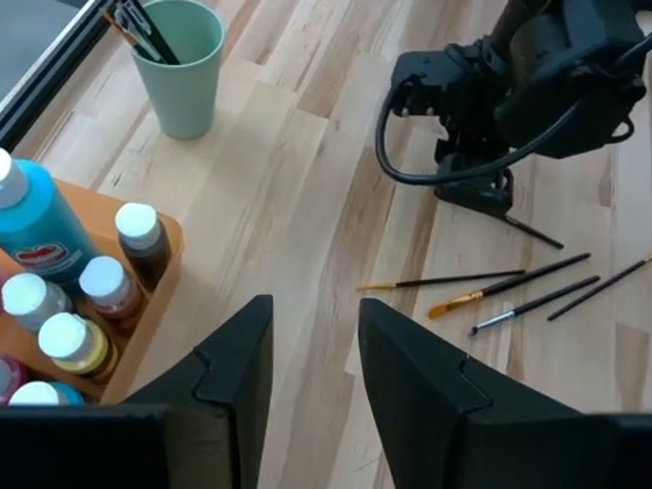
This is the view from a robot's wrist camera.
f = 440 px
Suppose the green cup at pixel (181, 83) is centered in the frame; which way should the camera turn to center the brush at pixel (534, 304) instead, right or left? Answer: right
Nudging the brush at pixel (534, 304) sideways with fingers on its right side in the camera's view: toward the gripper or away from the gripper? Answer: toward the gripper
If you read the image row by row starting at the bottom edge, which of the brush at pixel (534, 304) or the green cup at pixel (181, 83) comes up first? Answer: the brush
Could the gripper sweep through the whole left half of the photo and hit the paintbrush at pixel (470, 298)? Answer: no
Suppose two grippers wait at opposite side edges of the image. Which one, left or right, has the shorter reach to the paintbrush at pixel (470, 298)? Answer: right
